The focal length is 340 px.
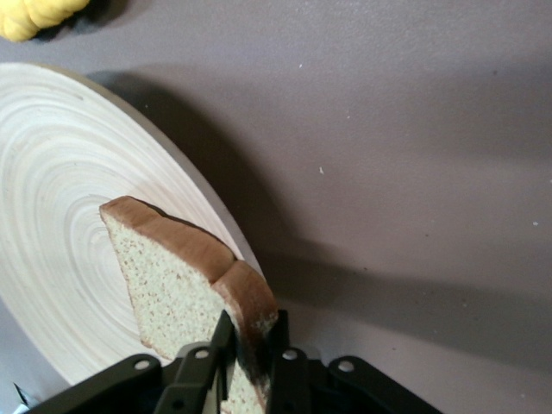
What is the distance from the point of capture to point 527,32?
10.2 centimetres

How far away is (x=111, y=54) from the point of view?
0.19 meters

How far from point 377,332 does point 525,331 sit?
0.06 meters

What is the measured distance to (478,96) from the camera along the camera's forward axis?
0.11 metres

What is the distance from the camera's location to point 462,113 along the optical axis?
0.12 metres

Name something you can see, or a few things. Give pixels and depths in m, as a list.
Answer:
- slice [173,276]: 0.158 m
- plate [52,216]: 0.239 m

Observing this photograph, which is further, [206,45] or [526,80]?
[206,45]

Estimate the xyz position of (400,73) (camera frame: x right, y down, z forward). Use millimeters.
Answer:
(46, -50, 123)

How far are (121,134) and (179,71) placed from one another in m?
0.04

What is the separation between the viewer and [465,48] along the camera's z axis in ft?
0.36

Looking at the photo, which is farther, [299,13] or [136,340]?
[136,340]

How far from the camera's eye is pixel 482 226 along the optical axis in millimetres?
130

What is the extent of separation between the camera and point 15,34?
0.680 ft

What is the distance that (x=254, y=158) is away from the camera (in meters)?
0.17

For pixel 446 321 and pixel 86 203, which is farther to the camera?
pixel 86 203

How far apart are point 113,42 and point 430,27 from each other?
16.5 centimetres

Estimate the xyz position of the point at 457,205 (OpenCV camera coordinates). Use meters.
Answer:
(0.071, -0.001, 0.131)
